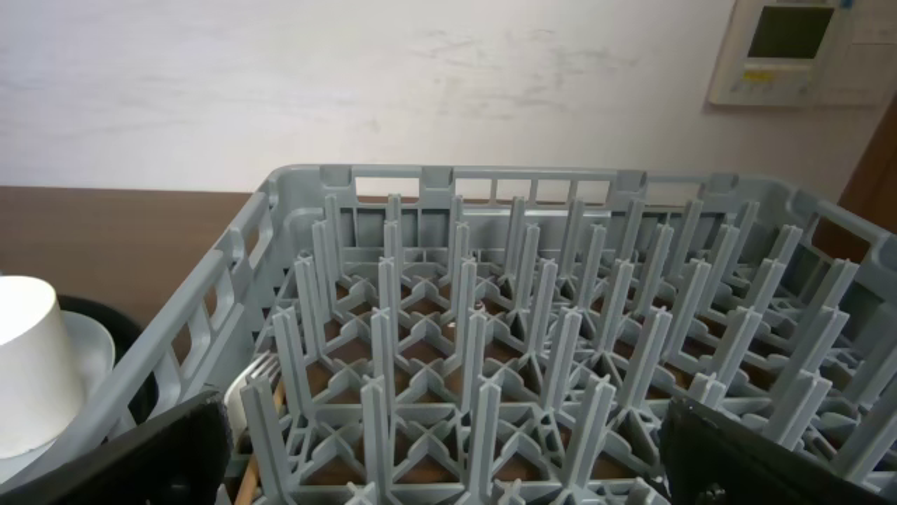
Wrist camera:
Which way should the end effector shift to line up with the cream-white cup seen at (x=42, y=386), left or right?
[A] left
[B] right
[A] left

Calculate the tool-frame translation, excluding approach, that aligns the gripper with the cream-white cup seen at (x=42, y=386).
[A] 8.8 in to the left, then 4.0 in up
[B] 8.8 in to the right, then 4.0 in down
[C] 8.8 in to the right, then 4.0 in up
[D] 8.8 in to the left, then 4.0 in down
[D] 8.8 in to the left, then 4.0 in down

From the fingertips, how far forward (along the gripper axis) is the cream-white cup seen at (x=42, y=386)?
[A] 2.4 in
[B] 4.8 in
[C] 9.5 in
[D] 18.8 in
[B] 4.8 in

